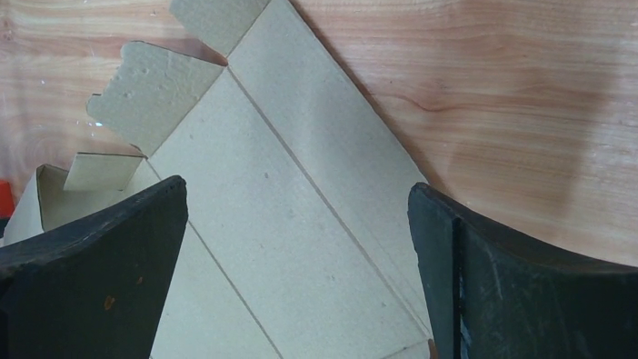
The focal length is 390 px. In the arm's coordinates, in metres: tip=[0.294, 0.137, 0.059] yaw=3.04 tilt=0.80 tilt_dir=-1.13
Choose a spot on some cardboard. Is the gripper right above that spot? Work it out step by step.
Cardboard: at (295, 281)
Going straight down, the gripper lands at: (345, 157)
Offset right in the picture ≈ -0.031 m
Offset up in the picture ≈ -0.077 m
Picture right, in the arm's axes = (cos(yaw), sin(yaw)) = (cos(3.04), sin(3.04)) = (-0.995, 0.101)
Picture up, in the arm's axes = (-sin(yaw), cos(yaw)) = (-0.101, -0.995)
Move = offset right × picture right + offset up × picture up = -0.031 × (-0.995, 0.101) + (-0.077) × (-0.101, -0.995) = (0.039, 0.073) m
New position = tip + move = (0.294, 0.137) + (0.039, 0.073) = (0.333, 0.210) m
Distance to move = √(0.039² + 0.073²) = 0.083 m
Lined up (within 0.02 m)? 0.083 ≥ 0.02, so no
